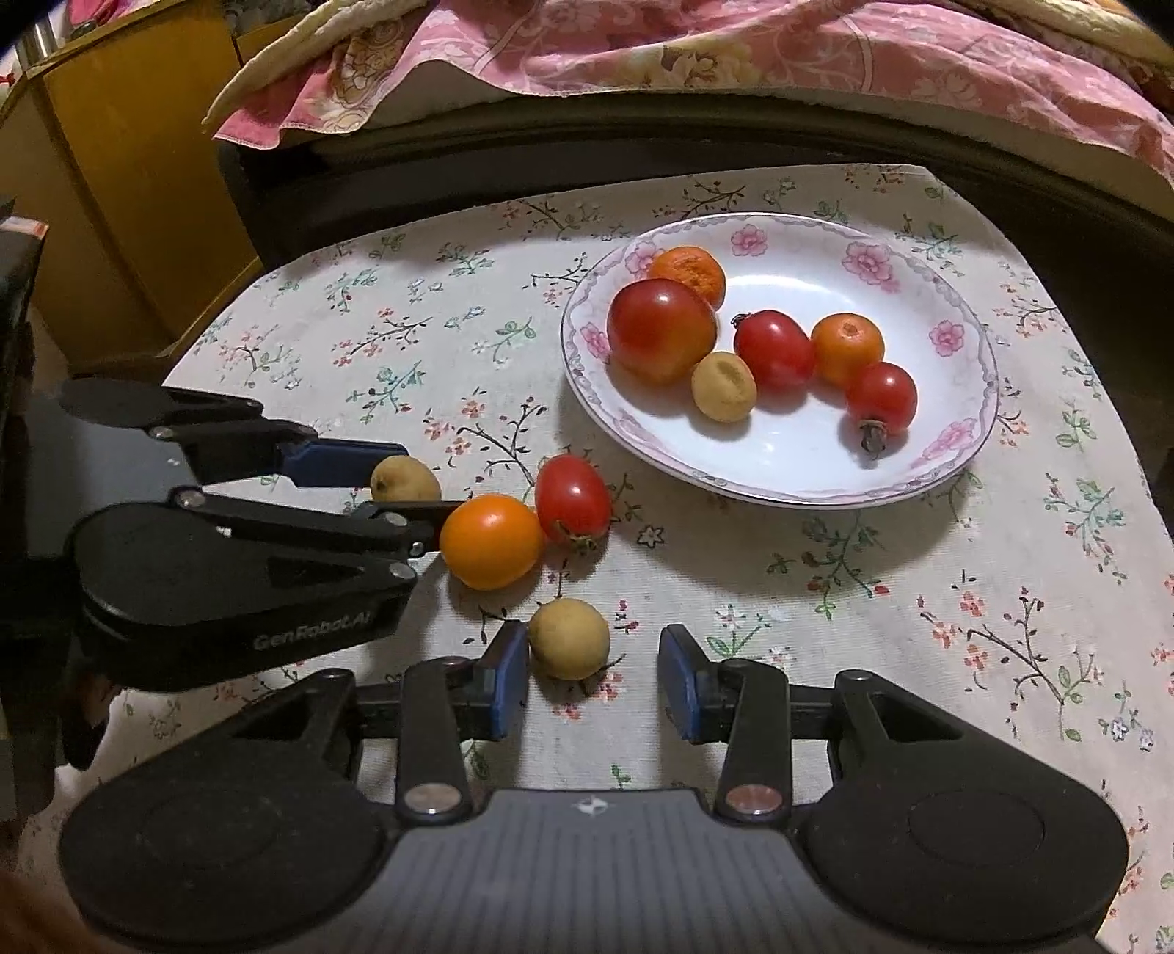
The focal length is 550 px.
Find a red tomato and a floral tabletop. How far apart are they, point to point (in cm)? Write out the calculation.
Red tomato: pixel (573, 497), depth: about 18.2 cm
Floral tabletop: pixel (808, 588), depth: about 17.6 cm
Difference in the image plane: about 8.6 cm
Depth difference = 18.2 - 17.6 = 0.6 cm
Total distance = sqrt(difference in the image plane^2 + depth difference^2) = sqrt(8.6^2 + 0.6^2) = 8.6 cm
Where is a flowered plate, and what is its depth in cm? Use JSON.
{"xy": [947, 412], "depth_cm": 18.4}
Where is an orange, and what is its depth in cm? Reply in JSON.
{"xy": [490, 541], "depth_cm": 17.5}
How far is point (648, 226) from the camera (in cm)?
31.1
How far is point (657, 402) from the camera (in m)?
0.215
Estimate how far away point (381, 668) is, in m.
0.178
